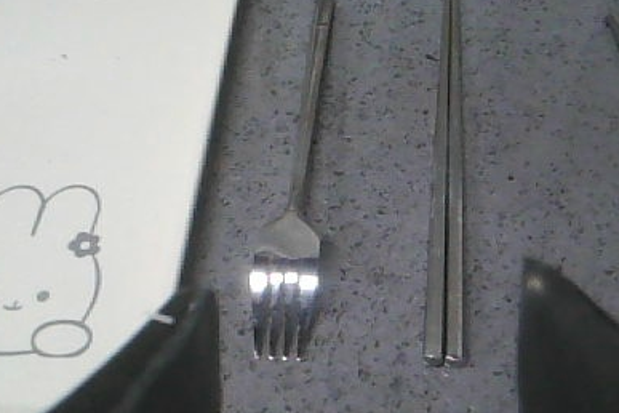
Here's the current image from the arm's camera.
With a barrier placed midway between the chopsticks at pixel (450, 178) and the fork at pixel (296, 226), which side of it in the image, left or right, would the arm reach to grab the chopsticks at pixel (450, 178)? Format: JSON -> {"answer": "right"}
Suppose the chopsticks at pixel (450, 178) is pushed on its left side, camera view. Does it slide toward the fork at pixel (296, 226)? Format: JSON -> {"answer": "no"}
